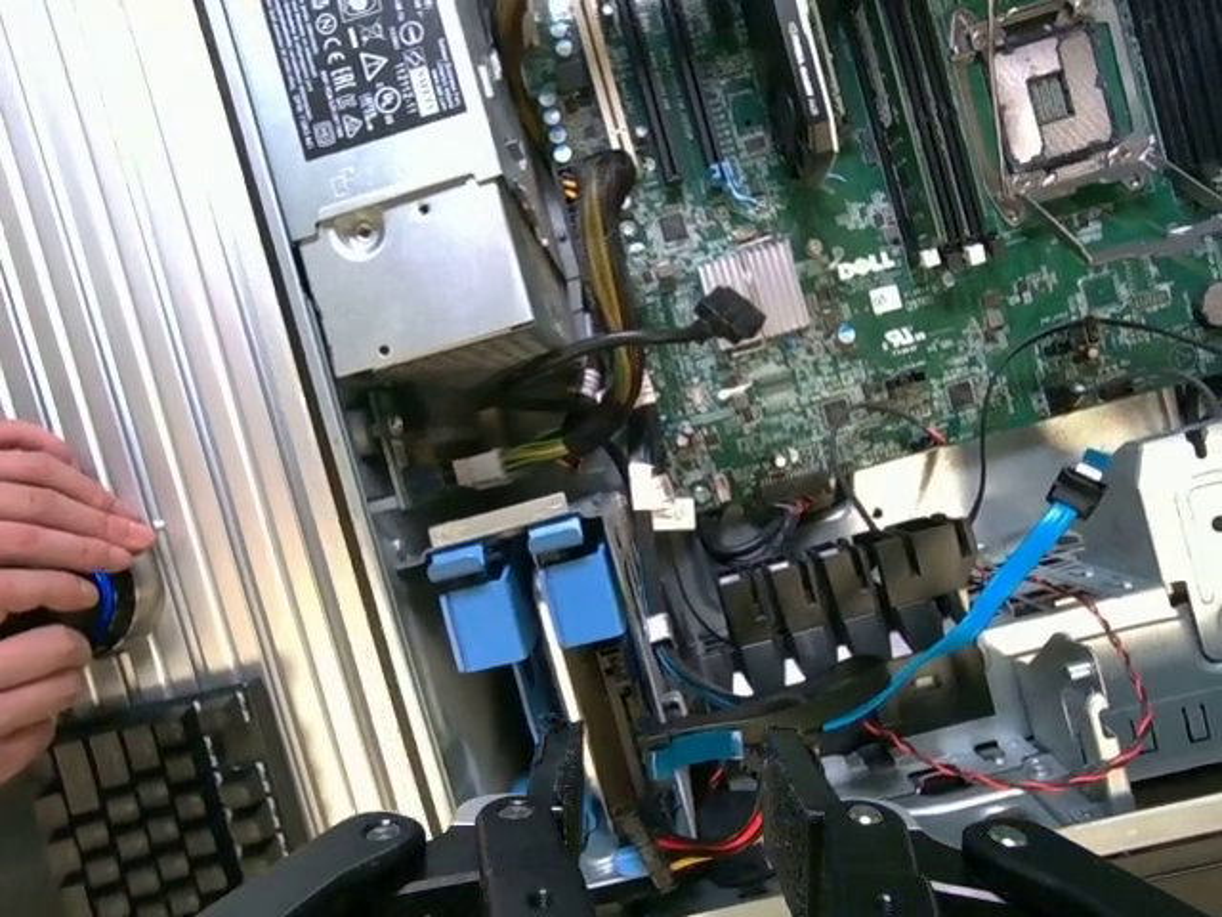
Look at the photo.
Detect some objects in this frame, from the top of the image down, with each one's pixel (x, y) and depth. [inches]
green motherboard: [991, 180], 13.8 in
silver heatsink: [764, 272], 13.9 in
black power connector: [730, 316], 11.5 in
red wire: [1100, 772], 8.5 in
black keyboard: [161, 809], 15.0 in

